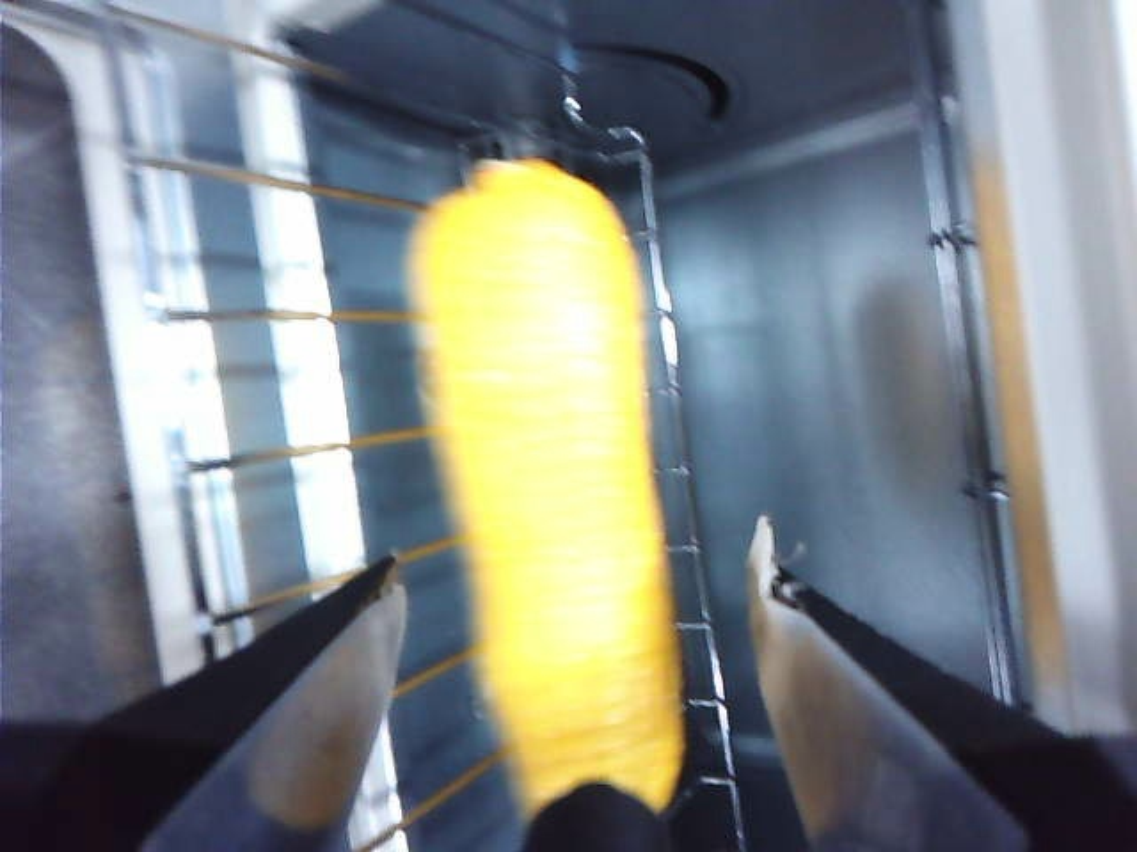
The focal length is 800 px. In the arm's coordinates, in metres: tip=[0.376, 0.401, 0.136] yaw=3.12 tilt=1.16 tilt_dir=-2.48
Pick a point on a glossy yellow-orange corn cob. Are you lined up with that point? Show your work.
Glossy yellow-orange corn cob: at (542, 481)
Where the gripper would land if it went straight down: (582, 577)
Offset right in the picture ~ 0.001 m
Offset up in the picture ~ 0.017 m
Picture right, in the arm's axes = (cos(yaw), sin(yaw)) = (cos(3.12), sin(3.12)) = (-1.000, 0.022)
Picture up, in the arm's axes = (-sin(yaw), cos(yaw)) = (-0.022, -1.000)
Move = offset right * picture right + offset up * picture up = 0.001 * (-1.000, 0.022) + 0.017 * (-0.022, -1.000) = (-0.001, -0.017) m
Target = tip + move = (0.376, 0.401) + (-0.001, -0.017) = (0.375, 0.384) m
Length of the move = sqrt((-0.001)**2 + (-0.017)**2) = 0.017 m
Lined up (within 0.02 m)? 0.017 < 0.02, so yes
